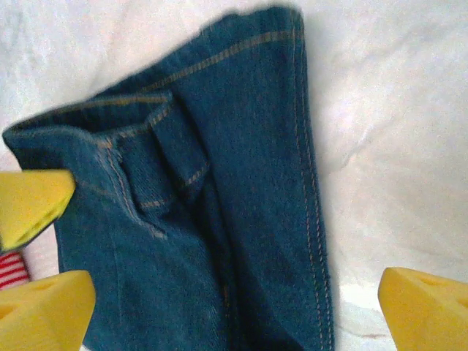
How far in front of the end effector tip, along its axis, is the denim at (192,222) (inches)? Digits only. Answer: 2.4
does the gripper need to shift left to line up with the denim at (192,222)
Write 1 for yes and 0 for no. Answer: 1
